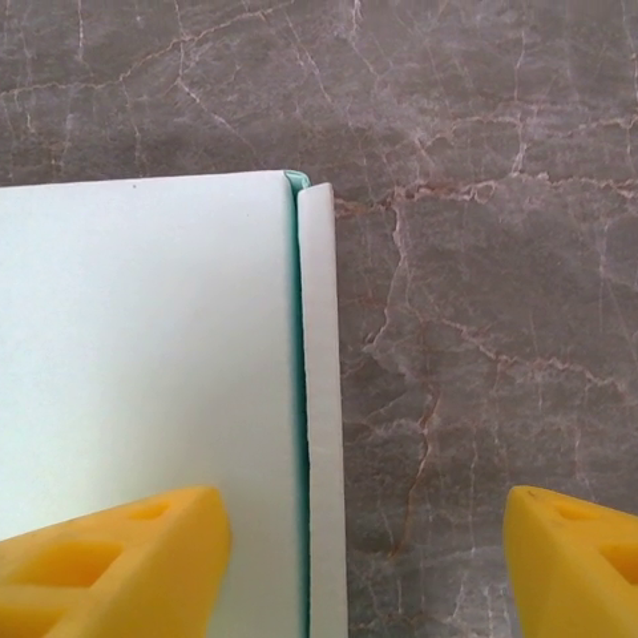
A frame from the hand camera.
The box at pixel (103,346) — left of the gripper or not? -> yes
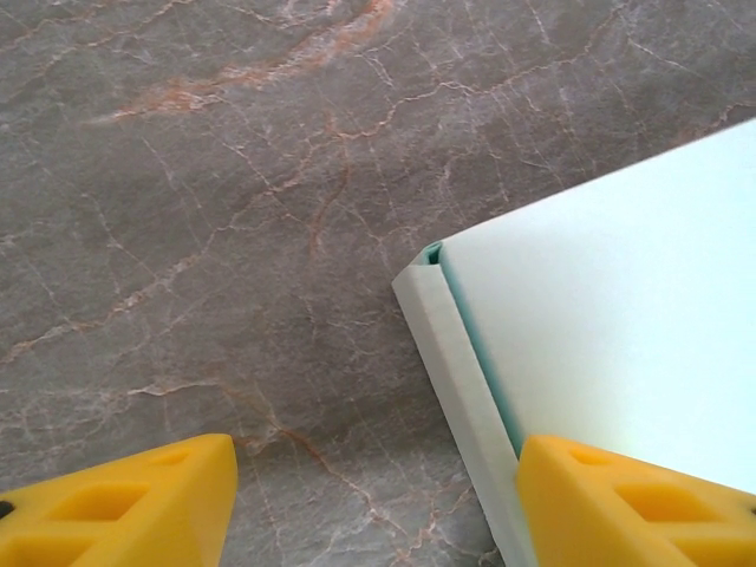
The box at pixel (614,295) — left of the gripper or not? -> no
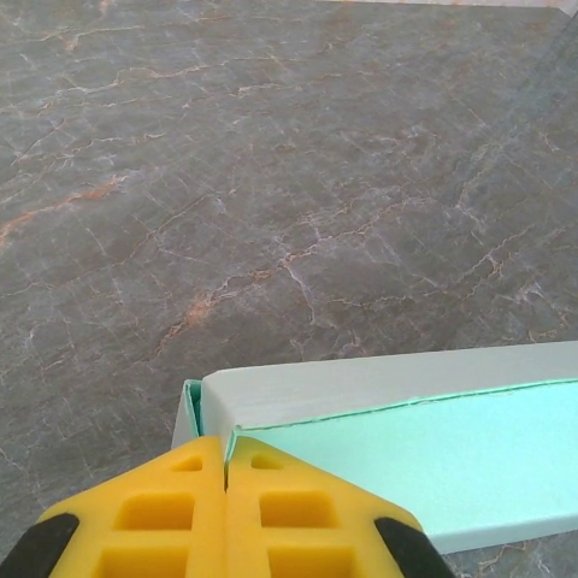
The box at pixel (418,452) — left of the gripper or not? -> no
